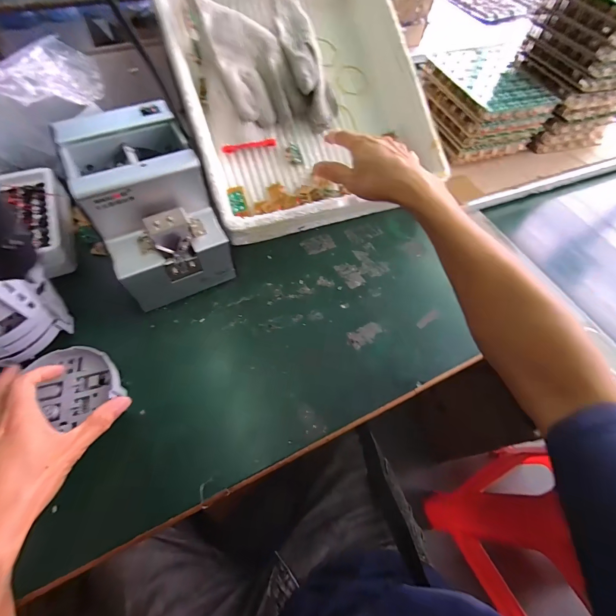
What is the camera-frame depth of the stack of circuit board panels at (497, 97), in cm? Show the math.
Edge pixels: (440, 138), (559, 99)
Actual span across the line of sight ≈ 21.5 cm
Span in the image = sqrt((559 - 440)^2 + (138 - 99)^2) = 125 px
Focal length ≈ 330 px
Depth = focal length * actual span / span in the image = 330 * 21.5 / 125 = 56.8 cm
